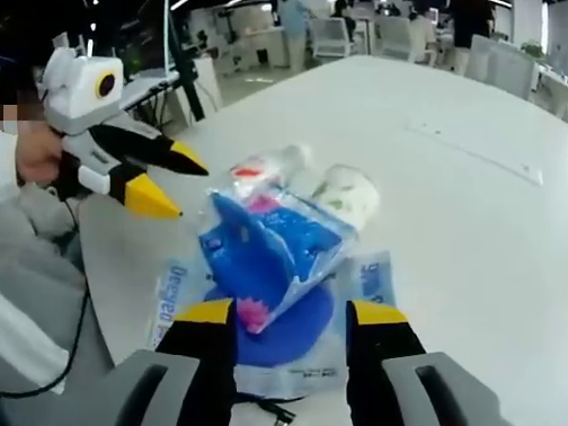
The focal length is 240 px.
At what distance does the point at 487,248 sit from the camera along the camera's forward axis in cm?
19.8

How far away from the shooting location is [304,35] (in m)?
2.66

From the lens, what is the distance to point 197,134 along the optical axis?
50.5cm

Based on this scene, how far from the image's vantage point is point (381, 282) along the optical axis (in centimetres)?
16.4

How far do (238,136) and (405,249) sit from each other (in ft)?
1.21

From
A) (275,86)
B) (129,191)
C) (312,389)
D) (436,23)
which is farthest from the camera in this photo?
(436,23)

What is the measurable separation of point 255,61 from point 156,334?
4.89 metres

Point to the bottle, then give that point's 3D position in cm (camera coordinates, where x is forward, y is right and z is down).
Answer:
(260, 169), at (27.4, -2.7, -5.0)

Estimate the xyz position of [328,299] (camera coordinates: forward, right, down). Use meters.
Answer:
(0.175, 0.034, 0.067)

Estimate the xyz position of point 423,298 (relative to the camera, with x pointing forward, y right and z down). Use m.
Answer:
(0.188, 0.130, 0.083)

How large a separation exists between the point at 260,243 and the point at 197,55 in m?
5.26

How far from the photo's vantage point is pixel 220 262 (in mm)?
212

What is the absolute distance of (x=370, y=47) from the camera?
2442mm

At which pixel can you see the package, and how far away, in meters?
(273,254), 0.174 meters

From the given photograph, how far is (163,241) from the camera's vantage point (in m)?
0.29

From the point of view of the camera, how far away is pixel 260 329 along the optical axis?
0.16 m

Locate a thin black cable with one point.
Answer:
(280,413)

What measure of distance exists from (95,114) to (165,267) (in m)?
0.17

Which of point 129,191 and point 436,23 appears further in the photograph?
point 436,23

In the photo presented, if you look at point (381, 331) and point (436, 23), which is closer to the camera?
point (381, 331)
